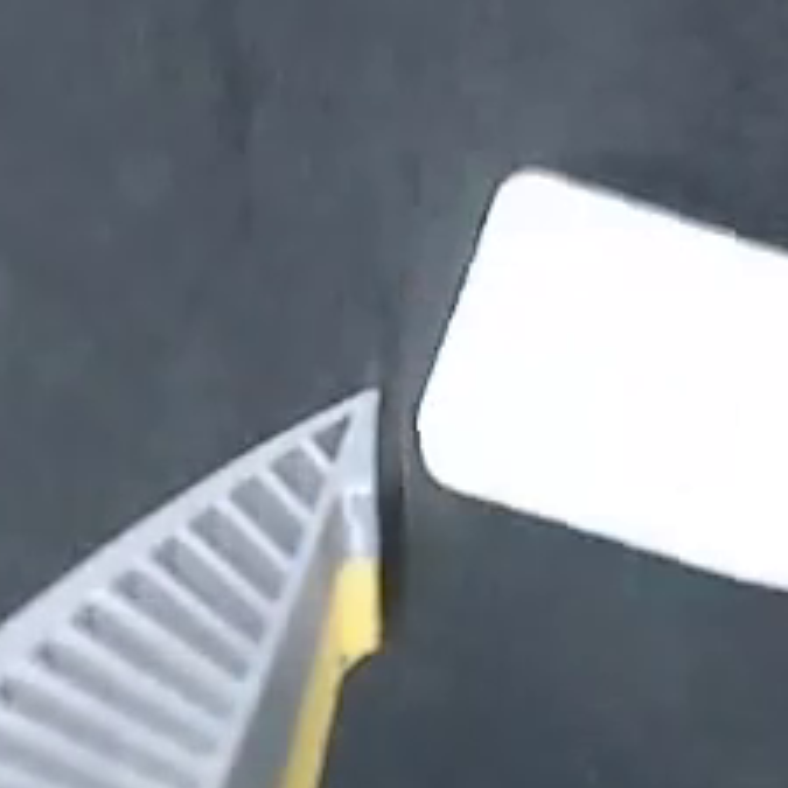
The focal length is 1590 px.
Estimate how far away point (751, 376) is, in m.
0.163
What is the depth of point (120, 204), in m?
0.168
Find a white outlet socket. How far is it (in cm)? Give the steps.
Pixel: (705, 397)
Edge pixels: (683, 562), (786, 253)
Size in the image = sqrt((786 - 683)^2 + (562 - 253)^2) = 326 px
True size: about 3.4 cm
Distance = focal length * true size / size in the image = 1590 * 3.4 / 326 = 16.6 cm
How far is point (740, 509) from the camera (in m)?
0.165
